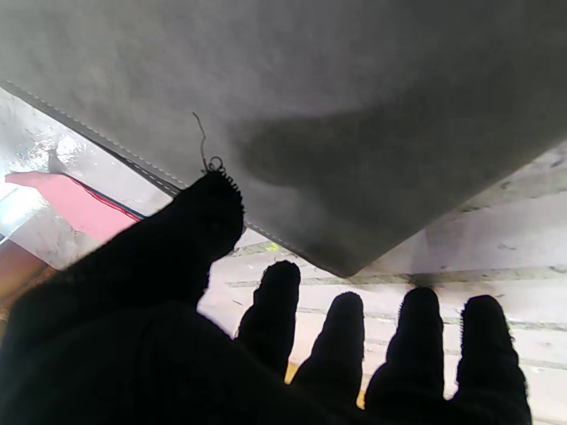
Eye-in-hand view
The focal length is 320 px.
Relative to the camera, the surface at <188, 81> sits at a depth of 4.3 in.
The surface at <132, 114> sits deeper in the scene than the surface at <489, 101>, by 2.6 in.
The distance from the camera to the surface at <492, 320> exceeds that to the surface at <545, 198> by 1.0 in.
Looking through the camera, the surface at <565, 304> is about 5.1 in away.
